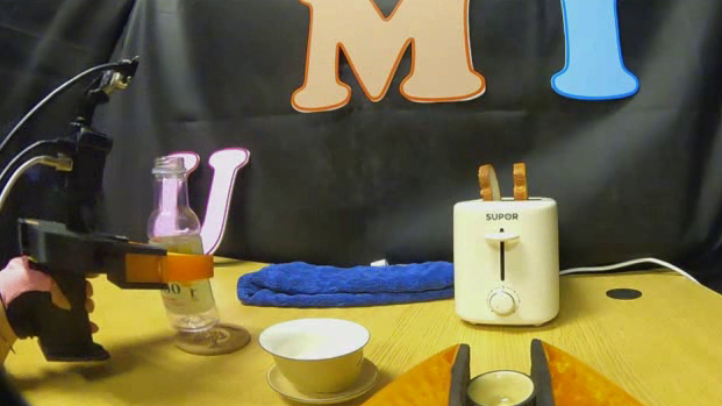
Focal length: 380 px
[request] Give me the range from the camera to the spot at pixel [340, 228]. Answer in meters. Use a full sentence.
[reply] From the viewpoint of this photo, the spot at pixel [340, 228] is 0.796 meters away.
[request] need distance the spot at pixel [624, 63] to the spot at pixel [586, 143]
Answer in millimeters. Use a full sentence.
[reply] The real-world distance between the spot at pixel [624, 63] and the spot at pixel [586, 143] is approximately 197 millimeters.
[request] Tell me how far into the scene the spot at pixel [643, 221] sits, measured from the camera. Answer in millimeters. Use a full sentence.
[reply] Along the camera's viewing axis, the spot at pixel [643, 221] is 506 millimeters out.
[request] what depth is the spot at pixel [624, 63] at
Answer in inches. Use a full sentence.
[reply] The distance from the camera to the spot at pixel [624, 63] is 20.0 inches.
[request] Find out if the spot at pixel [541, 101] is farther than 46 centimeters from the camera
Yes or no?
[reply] yes
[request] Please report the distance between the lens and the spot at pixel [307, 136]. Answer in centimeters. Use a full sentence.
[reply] In this image, the depth of the spot at pixel [307, 136] is roughly 78.4 centimeters.
